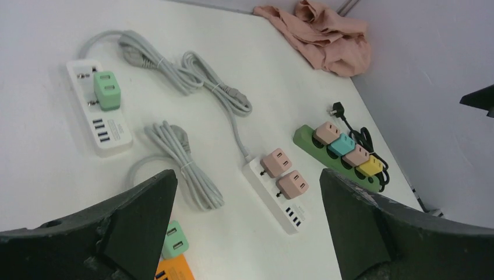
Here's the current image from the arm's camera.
Operator: What displacement of the mint-green USB plug seen at (175, 246), in camera-frame left/right, up/down and forward/back, would make it coincide with the orange plastic power strip seen at (173, 268)? (Unit: centimetres) Count right and up and forward as positive. Format: JSON
Robot: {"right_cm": -1.1, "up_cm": -4.2, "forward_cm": 3.0}
Operator: Is it necessary for the green plug seen at (107, 88) to move right to become aligned with the motionless gripper? Format: JSON
Robot: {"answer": true}
Operator: Which vertical direction in the frame gets the mint-green USB plug seen at (175, 246) over to the green plug seen at (107, 88)? Format: JSON
Robot: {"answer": "up"}
